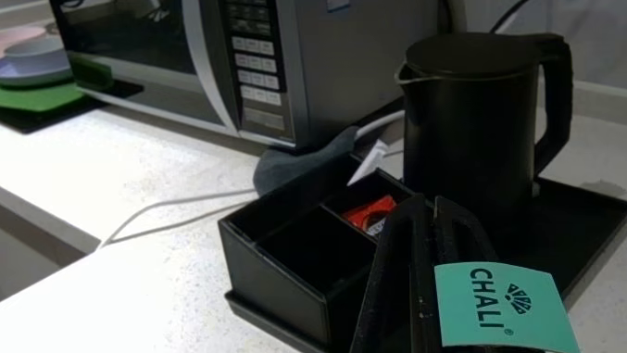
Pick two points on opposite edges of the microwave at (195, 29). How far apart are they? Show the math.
Real size: about 54.1 cm
Opposite edges: (59, 29), (435, 29)
Apparent size = 435 - 59 = 376 px
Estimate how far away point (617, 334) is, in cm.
48.9
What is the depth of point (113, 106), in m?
0.947
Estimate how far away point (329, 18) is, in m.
0.683
